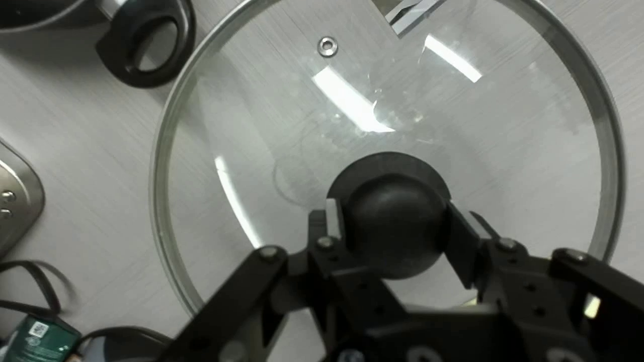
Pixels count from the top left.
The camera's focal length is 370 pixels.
For this image, determine the depth of the surface at (71, 85). (Unit: millimetres) Just the number.
371
Distance from camera: which is greater, the surface at (44, 257) or the surface at (454, 253)?
surface at (44, 257)
Please tell me whether the surface at (47, 311) or the surface at (590, 337) is farther from the camera.
surface at (47, 311)
